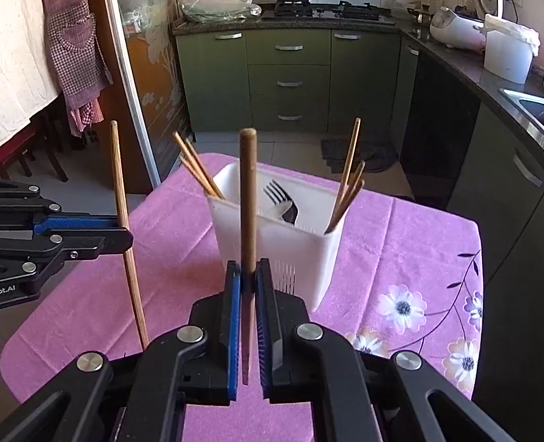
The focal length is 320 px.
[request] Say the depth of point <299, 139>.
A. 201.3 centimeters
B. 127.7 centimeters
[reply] A
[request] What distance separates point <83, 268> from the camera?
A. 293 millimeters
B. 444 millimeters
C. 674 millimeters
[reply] B
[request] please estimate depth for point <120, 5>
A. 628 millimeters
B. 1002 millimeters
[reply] B
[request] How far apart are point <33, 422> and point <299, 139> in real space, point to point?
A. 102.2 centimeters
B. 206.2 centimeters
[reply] B
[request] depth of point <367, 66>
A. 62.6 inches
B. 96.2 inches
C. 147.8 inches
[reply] A
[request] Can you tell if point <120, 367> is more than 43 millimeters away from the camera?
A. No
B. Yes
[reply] B
